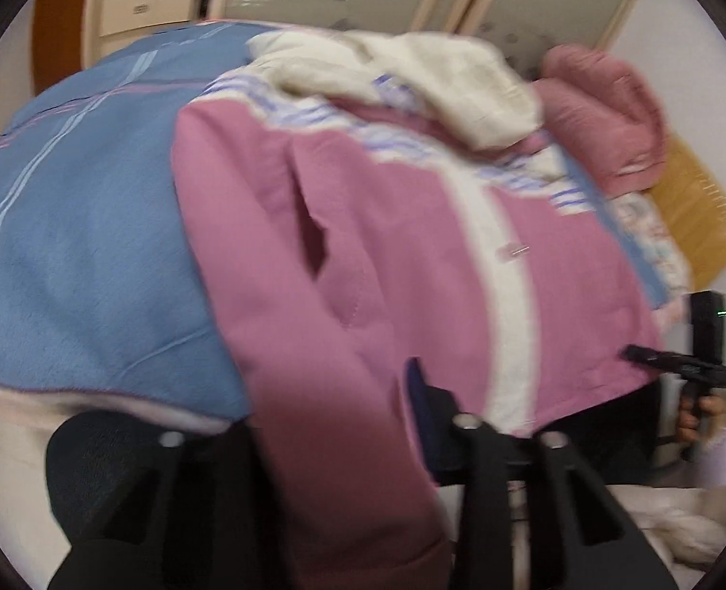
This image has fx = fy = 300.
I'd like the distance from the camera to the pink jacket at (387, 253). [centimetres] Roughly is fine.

Looking through the camera, the pink jacket at (387, 253) is about 18 cm away.

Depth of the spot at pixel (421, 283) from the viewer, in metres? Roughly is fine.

Measured from the camera, the spot at pixel (421, 283) is 0.18 m away.

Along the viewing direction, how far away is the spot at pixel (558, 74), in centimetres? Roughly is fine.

Measured from the camera, the spot at pixel (558, 74) is 73 cm away.

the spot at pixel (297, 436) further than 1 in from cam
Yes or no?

yes

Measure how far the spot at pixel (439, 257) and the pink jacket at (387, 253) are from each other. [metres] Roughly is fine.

The distance of the spot at pixel (439, 257) from the pink jacket at (387, 253) is about 0.04 m.

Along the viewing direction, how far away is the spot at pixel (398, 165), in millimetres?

The distance between the lens and the spot at pixel (398, 165) is 231 mm.

